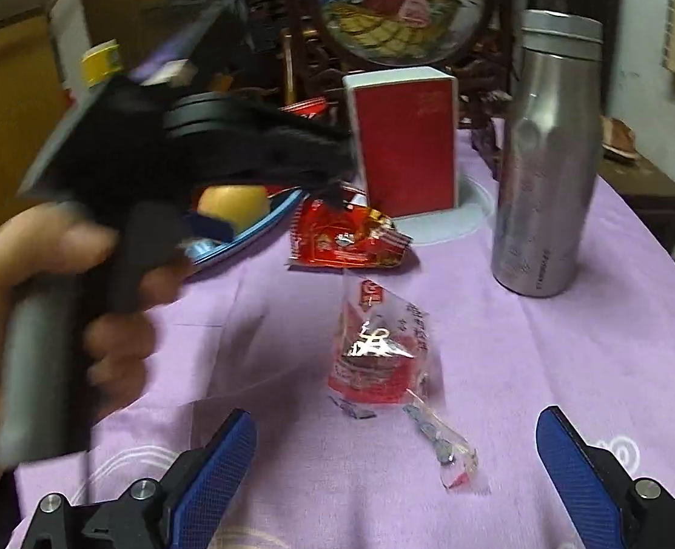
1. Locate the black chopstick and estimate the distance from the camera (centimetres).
I can't answer that: there isn't a black chopstick in the photo.
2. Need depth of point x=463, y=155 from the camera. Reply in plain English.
Somewhere near 48.5 cm.
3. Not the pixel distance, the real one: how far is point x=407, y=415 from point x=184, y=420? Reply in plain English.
Best guess: 15.9 cm.
